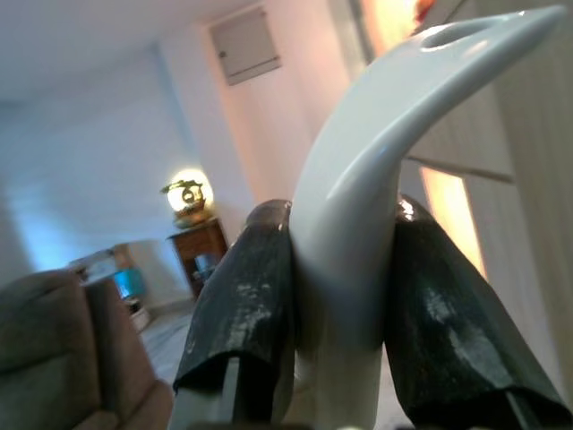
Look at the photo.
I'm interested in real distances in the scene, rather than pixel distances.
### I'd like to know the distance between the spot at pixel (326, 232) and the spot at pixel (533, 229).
94.7 cm.

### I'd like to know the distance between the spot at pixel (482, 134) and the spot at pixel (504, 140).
9.7 cm.

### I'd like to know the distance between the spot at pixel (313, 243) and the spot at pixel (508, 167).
95.4 cm.

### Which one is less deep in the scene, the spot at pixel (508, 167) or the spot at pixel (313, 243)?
The spot at pixel (313, 243).

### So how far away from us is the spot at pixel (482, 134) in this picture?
93.9 cm.

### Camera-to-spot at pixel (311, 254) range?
6.6 cm.

